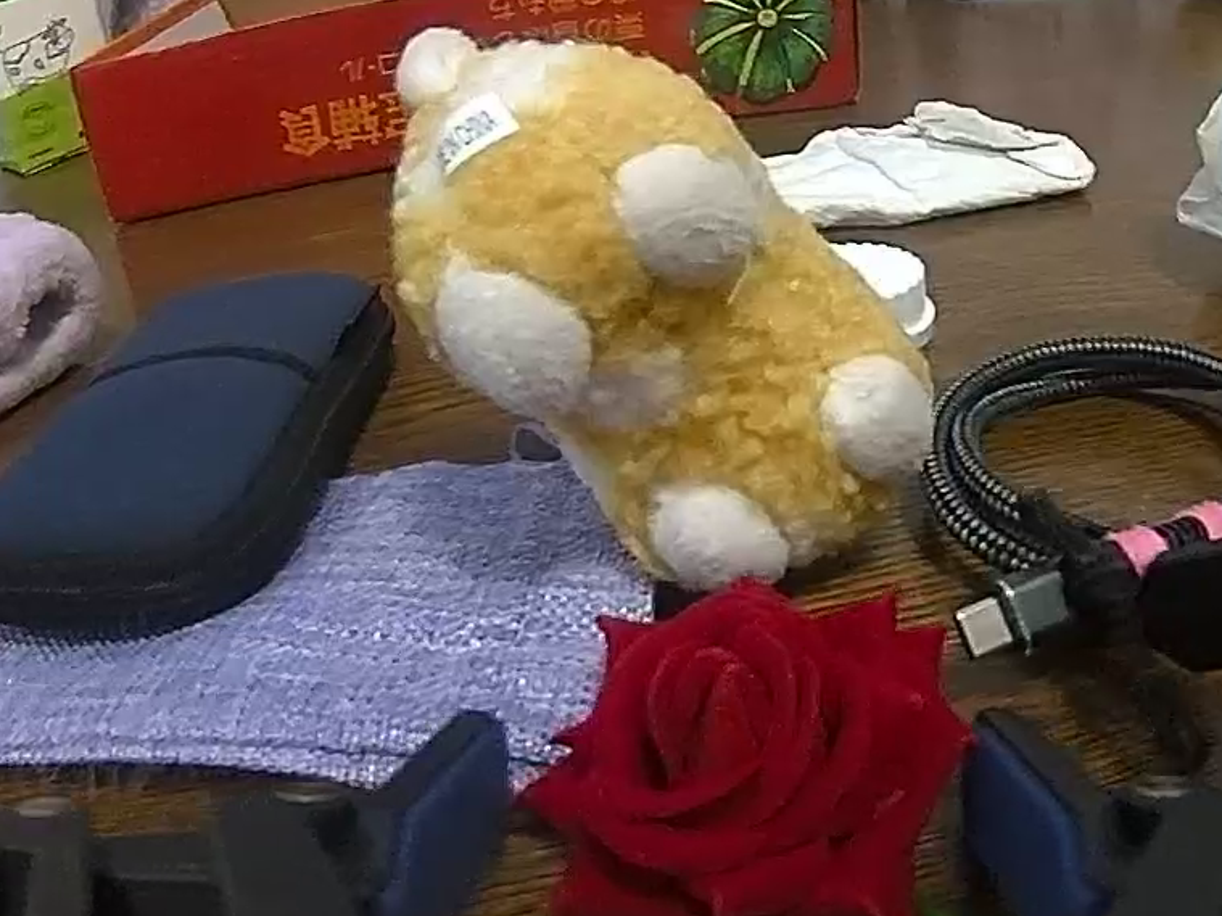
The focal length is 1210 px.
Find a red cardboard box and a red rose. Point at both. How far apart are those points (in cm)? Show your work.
Red cardboard box: at (258, 113), depth: about 44.5 cm
Red rose: at (757, 784), depth: about 13.3 cm
Offset across the image: about 25.8 cm
Depth offset = 44.5 - 13.3 = 31.2 cm
Distance = sqrt(offset across the image^2 + depth offset^2) = sqrt(25.8^2 + 31.2^2) = 40.5 cm
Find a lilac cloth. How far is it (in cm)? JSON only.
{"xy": [292, 636], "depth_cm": 18.9}
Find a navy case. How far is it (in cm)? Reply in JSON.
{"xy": [177, 462], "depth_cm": 20.8}
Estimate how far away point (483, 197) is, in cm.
15.5
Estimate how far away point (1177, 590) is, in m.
0.16
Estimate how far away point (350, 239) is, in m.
0.40
